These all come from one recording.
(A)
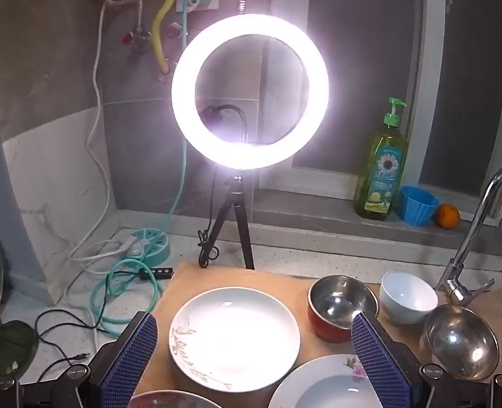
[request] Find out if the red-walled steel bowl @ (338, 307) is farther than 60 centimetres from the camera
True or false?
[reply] false
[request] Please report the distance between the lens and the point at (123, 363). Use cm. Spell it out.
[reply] seven centimetres
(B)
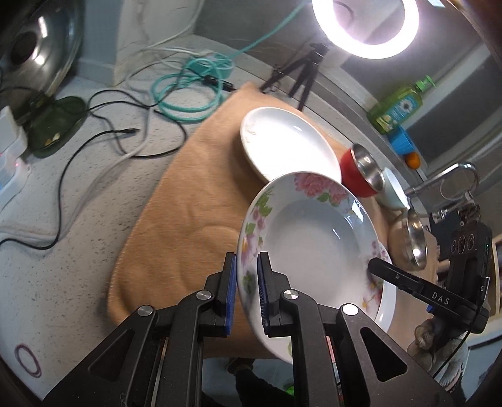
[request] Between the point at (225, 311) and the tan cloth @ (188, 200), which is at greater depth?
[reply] the tan cloth @ (188, 200)
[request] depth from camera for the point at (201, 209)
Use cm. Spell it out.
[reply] twenty-one centimetres
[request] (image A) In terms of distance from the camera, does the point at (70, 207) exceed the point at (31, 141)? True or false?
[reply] true
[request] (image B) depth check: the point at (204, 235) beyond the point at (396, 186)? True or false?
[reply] false
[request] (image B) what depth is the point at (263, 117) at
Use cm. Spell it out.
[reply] twenty-nine centimetres
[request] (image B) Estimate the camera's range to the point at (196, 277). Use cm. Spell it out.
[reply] eighteen centimetres
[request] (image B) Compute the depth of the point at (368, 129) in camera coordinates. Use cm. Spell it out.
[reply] forty-eight centimetres
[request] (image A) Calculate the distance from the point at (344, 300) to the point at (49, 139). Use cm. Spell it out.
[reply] fifty-nine centimetres
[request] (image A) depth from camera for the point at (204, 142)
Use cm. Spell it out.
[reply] forty-two centimetres
